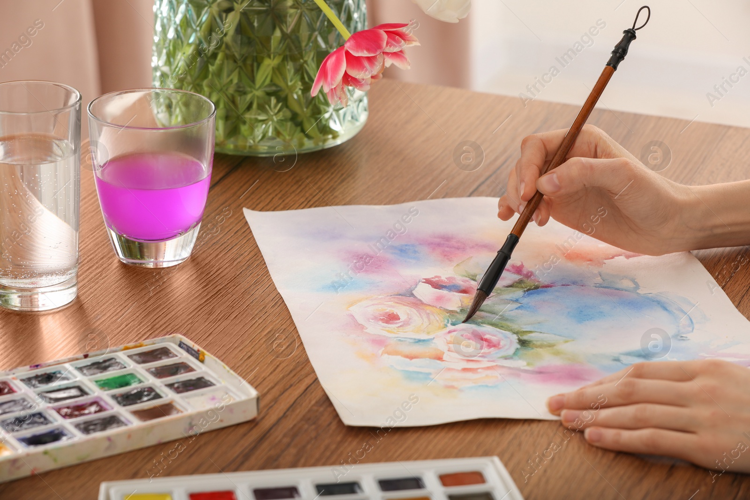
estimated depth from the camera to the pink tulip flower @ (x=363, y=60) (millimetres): 663
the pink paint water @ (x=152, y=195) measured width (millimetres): 65
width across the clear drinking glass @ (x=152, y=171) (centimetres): 6.9
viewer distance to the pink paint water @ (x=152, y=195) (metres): 0.657
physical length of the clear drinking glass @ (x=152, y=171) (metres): 0.107
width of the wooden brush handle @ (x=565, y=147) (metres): 0.007
